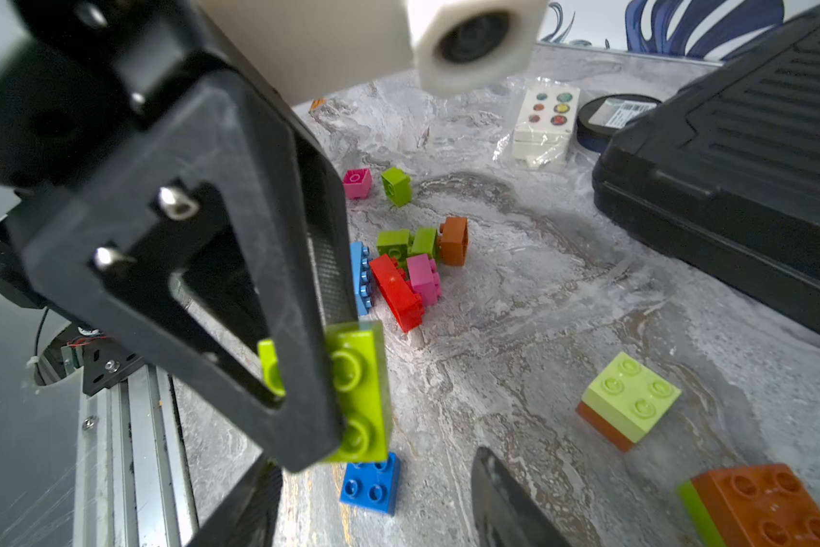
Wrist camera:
[request] The square lime green brick @ (627,394) is the goal: which vertical direction on screen gets the blue lego brick @ (370,479) there? Return JSON.
[reply] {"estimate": "up"}
[request] Reply with right or left: which side of the blue lego brick @ (370,479) is the square lime green brick @ (627,394) on in the image? Return JSON.
[reply] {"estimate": "right"}
